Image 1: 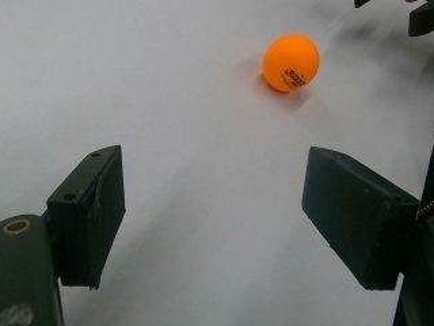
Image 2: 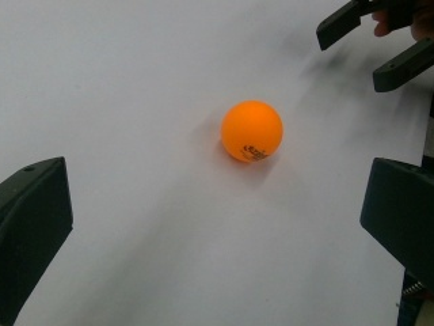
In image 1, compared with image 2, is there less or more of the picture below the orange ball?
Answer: More.
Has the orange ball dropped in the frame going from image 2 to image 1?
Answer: No.
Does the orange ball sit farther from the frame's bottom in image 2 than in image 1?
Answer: No.
